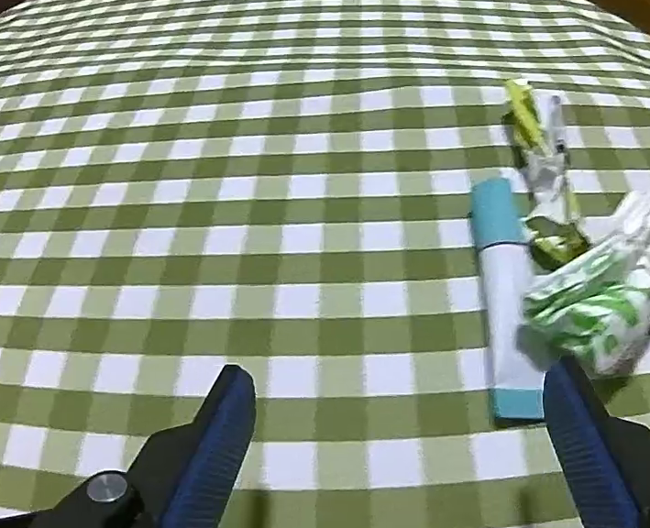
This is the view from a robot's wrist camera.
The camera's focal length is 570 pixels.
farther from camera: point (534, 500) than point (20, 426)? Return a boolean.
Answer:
false
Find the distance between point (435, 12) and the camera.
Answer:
approximately 33.6 centimeters
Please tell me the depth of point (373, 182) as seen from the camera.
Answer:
approximately 20.7 centimeters
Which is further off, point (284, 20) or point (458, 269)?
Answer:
point (284, 20)
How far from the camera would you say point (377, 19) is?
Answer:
approximately 32.9 centimeters
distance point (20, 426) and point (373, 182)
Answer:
approximately 14.8 centimeters
